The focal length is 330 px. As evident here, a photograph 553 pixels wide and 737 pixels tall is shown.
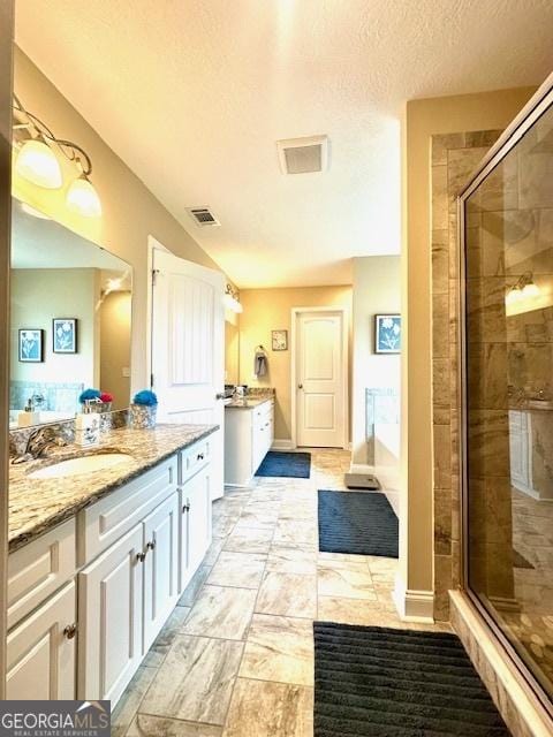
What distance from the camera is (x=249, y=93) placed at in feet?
4.99

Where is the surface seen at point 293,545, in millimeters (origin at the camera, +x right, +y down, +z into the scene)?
(115, 1217, 2250)

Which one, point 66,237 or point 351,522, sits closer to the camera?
point 66,237

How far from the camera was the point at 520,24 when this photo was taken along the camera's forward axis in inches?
48.5

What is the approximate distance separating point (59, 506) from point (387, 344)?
345 centimetres

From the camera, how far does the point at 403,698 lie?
1175mm

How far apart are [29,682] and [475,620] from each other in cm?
155

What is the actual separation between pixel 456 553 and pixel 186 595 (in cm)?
138

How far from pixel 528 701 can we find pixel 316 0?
2.42 metres

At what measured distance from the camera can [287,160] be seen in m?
1.99

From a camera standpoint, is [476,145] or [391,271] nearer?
[476,145]

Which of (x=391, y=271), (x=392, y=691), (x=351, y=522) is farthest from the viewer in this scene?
(x=391, y=271)

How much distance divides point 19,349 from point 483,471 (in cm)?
212

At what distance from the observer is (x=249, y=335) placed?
5.22 meters

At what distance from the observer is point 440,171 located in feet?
5.16

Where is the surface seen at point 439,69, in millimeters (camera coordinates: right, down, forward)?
(705, -1293, 1414)

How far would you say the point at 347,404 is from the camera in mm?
5016

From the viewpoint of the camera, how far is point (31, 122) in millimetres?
1287

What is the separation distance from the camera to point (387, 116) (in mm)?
1665

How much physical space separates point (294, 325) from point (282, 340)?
11.6 inches

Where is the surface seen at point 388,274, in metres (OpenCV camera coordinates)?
(1.28, -1.07, 3.73)

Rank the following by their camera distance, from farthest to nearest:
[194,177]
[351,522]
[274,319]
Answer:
[274,319] > [351,522] > [194,177]
